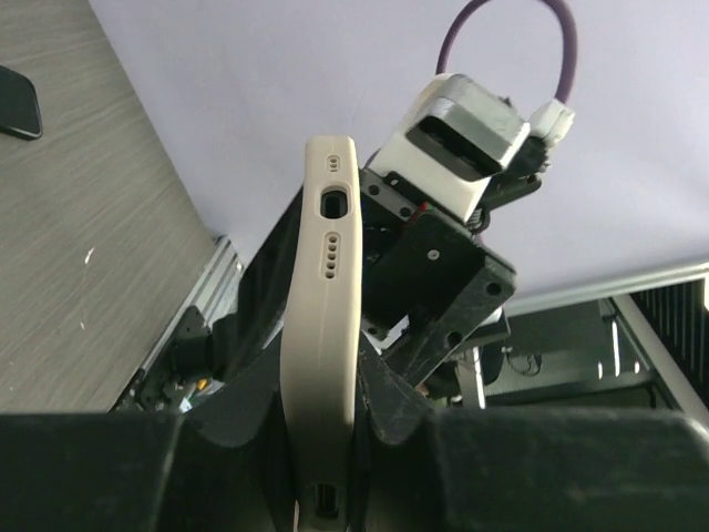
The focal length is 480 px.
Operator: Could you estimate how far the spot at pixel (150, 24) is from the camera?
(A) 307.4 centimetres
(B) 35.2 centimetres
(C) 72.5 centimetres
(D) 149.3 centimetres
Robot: (C) 72.5 centimetres
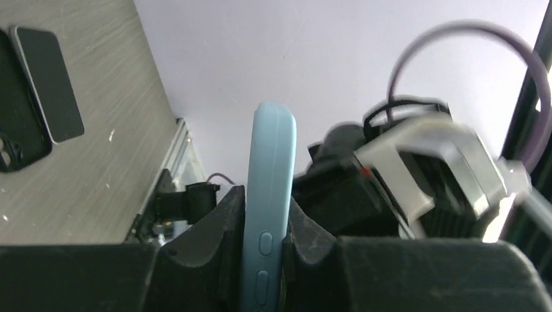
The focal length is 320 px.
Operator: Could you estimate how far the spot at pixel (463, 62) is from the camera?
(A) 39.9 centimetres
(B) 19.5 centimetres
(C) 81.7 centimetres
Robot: (C) 81.7 centimetres
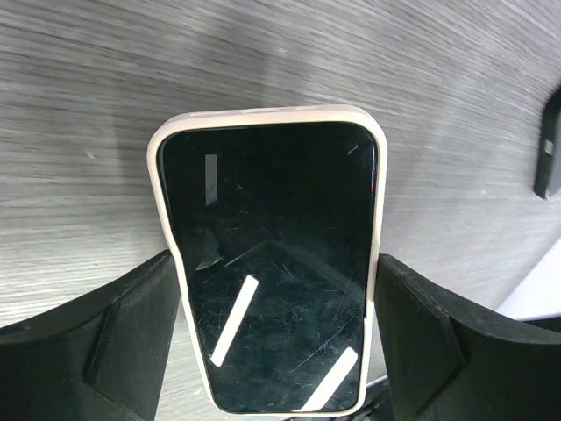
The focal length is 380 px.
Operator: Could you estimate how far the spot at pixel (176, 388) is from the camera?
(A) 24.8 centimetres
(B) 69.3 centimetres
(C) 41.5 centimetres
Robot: (A) 24.8 centimetres
